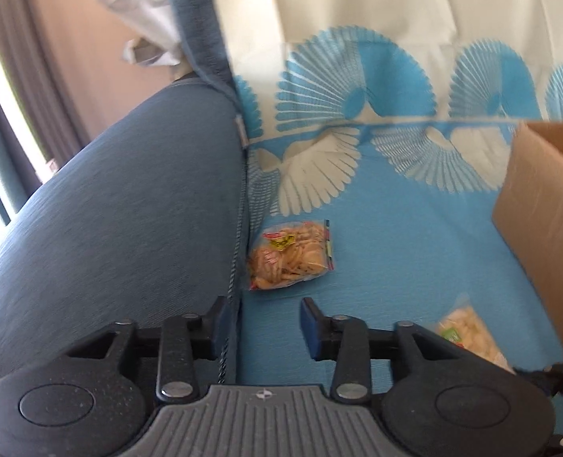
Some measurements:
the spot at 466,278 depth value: 248 millimeters
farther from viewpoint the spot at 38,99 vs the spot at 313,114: the spot at 38,99
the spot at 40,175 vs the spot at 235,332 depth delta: 188 millimeters
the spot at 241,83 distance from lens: 421 millimeters
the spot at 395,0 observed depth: 356 millimeters
